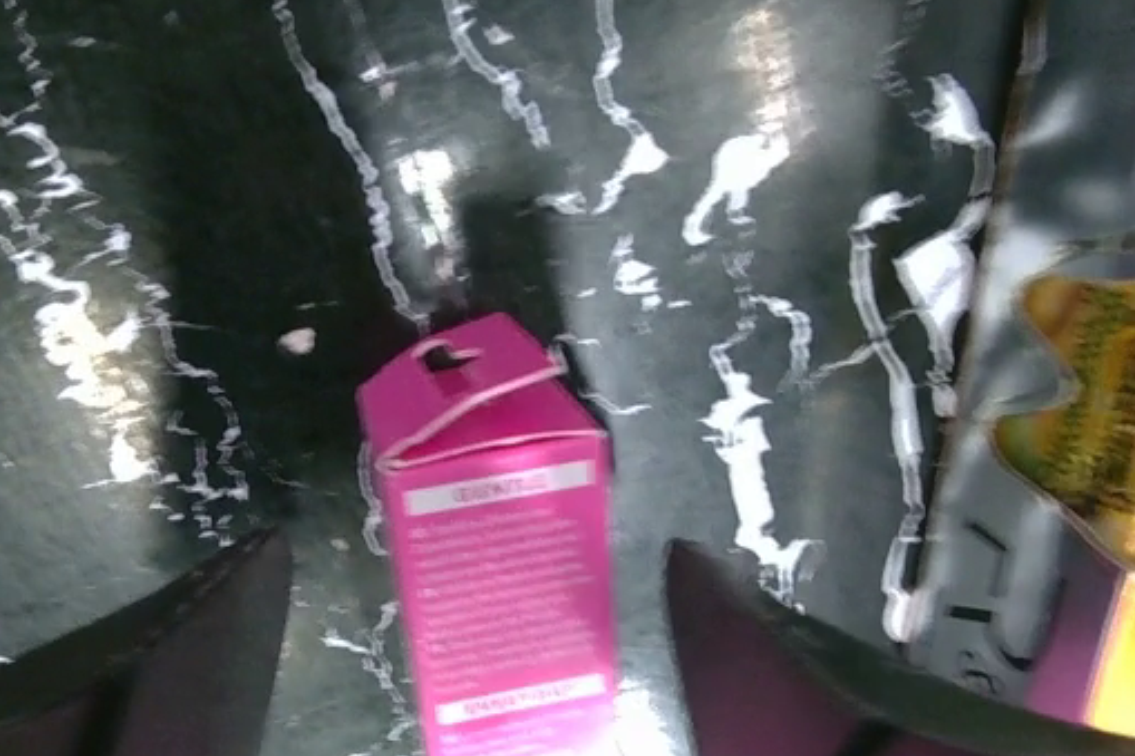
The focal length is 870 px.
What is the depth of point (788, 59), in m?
0.15
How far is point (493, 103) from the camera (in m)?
0.14
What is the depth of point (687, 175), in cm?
15.1
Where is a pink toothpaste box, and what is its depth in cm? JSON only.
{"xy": [491, 460], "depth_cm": 12.2}
